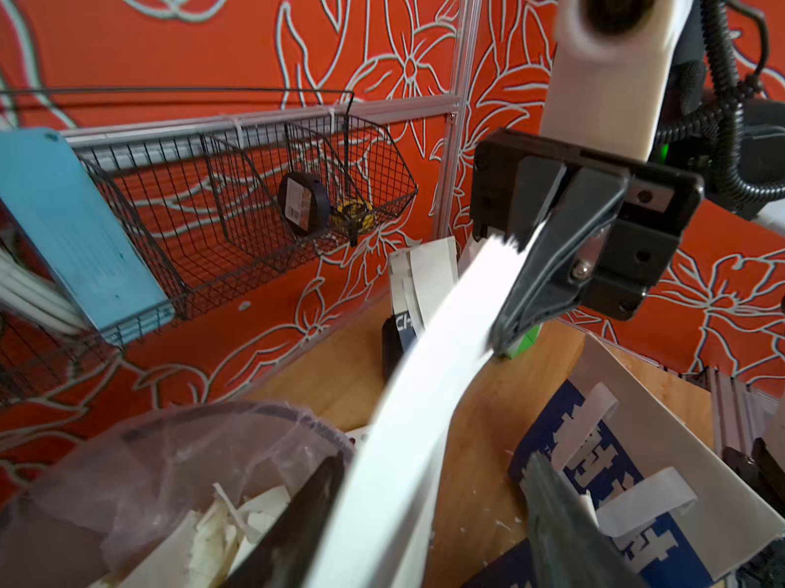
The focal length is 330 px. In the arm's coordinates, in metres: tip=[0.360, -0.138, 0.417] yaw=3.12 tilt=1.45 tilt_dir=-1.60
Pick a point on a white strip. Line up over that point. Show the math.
White strip: pixel (662, 493)
Spot straight below the gripper: (434, 471)
Gap right in the picture ≈ 0.215 m
Gap up in the picture ≈ 0.094 m (measured parallel to the ground, though from here the point appears below the landing spot)
Picture right, in the arm's axes = (cos(yaw), sin(yaw)) = (cos(3.12), sin(3.12)) = (-1.000, 0.022)
Picture up, in the arm's axes = (-sin(yaw), cos(yaw)) = (-0.022, -1.000)
Move = gap right * picture right + gap up * picture up = 0.215 * (-1.000, 0.022) + 0.094 * (-0.022, -1.000) = (-0.217, -0.089) m
Goal = tip + move = (0.360, -0.138) + (-0.217, -0.089) = (0.143, -0.227) m
Length of the move = sqrt((-0.217)^2 + (-0.089)^2) = 0.235 m
Lined up to begin with (within 0.02 m)? 0.235 >= 0.02, so no
